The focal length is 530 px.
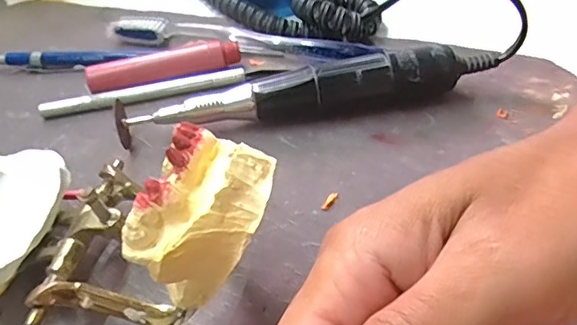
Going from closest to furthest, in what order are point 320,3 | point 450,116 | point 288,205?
1. point 288,205
2. point 450,116
3. point 320,3

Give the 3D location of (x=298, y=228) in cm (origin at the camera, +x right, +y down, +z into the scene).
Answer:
(0.4, 2.9, 23.8)

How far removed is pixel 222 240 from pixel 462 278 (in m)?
0.071

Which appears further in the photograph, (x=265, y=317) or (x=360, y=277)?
(x=265, y=317)

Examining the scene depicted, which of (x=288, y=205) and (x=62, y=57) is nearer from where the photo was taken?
(x=288, y=205)

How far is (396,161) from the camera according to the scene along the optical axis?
0.853 feet

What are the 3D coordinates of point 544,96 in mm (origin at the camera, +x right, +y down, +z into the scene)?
(137, -35, 286)

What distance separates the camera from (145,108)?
0.302m

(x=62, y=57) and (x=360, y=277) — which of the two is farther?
(x=62, y=57)

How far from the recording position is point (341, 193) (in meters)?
0.249

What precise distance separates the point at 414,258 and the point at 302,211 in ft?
0.365

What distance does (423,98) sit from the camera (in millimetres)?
274

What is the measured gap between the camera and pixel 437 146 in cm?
26.6

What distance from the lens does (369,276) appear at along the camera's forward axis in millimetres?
136

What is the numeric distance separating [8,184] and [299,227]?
0.407ft

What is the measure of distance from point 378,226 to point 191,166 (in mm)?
59

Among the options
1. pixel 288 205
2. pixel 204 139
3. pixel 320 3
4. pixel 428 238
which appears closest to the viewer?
pixel 428 238

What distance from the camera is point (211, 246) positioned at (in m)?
0.160

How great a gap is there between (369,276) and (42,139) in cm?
22.0

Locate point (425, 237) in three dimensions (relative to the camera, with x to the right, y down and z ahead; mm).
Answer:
(35, 19, 136)

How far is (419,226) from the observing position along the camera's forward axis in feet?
0.449

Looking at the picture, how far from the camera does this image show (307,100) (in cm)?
27.0

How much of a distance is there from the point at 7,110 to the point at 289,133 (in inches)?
6.54
